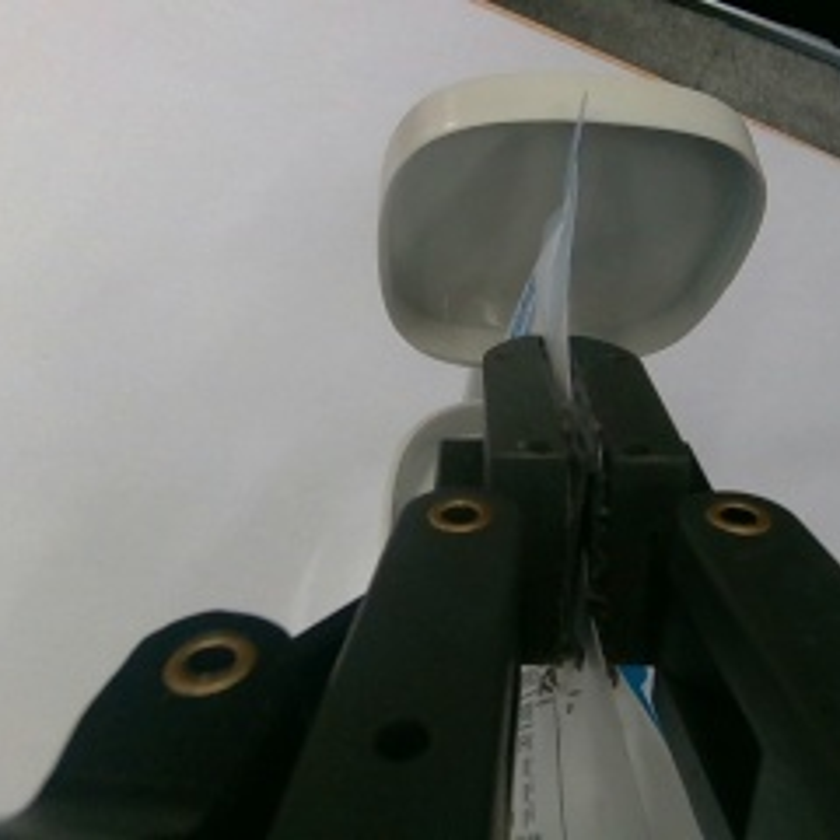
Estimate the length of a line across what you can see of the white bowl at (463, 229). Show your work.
Real size ~ 7.4 cm
Edge pixels: (379, 220), (761, 220)
Size in the image = 761 - 379 = 382 px
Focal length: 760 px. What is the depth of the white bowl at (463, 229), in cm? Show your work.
Distance = focal length * real size / size in the image = 760 * 7.4 / 382 = 14.7 cm
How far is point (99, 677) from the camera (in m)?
0.243
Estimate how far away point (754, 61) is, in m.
1.381
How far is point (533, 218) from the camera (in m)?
0.154
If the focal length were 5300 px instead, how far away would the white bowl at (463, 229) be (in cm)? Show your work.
Distance = focal length * real size / size in the image = 5300 * 7.4 / 382 = 102.7 cm
